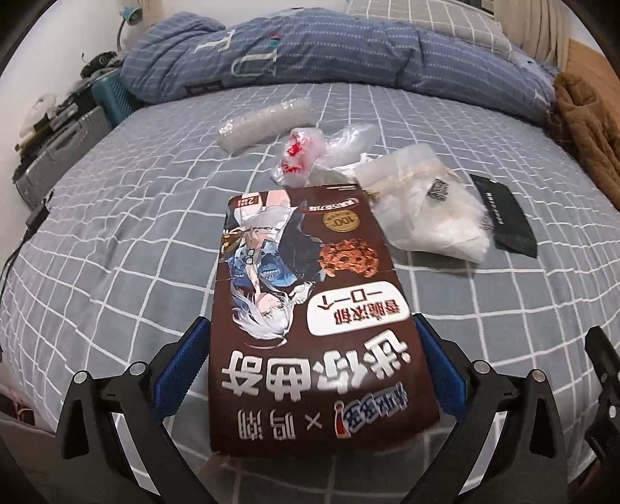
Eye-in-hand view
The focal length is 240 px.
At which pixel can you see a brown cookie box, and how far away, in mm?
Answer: (310, 310), 97 millimeters
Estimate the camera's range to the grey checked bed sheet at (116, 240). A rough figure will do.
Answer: 194 millimeters
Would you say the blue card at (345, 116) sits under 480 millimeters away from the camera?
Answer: Not visible
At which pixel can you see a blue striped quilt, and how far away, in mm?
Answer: (310, 54), 466 millimeters
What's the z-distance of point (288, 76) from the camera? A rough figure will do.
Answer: 537 millimeters
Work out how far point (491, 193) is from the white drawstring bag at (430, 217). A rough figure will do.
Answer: 136 millimeters
